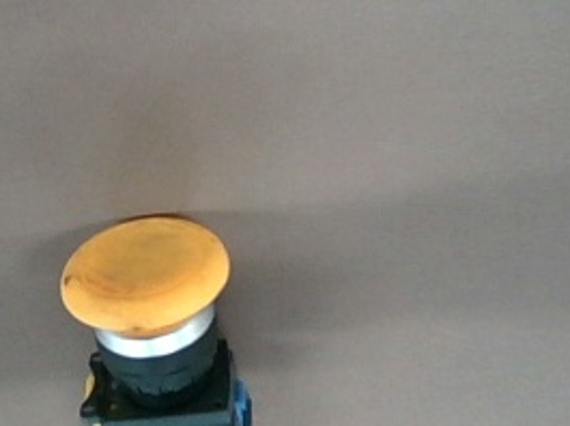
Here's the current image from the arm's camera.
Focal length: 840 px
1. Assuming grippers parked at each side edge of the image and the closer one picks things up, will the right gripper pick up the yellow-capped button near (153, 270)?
no
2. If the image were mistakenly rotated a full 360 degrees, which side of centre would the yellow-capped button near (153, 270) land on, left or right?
left
